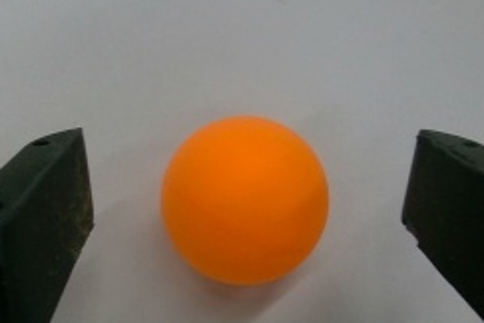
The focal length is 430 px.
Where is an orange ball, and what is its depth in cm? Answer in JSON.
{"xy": [243, 200], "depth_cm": 8.9}
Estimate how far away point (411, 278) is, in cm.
12.3
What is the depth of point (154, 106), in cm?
13.2
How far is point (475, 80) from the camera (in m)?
0.150
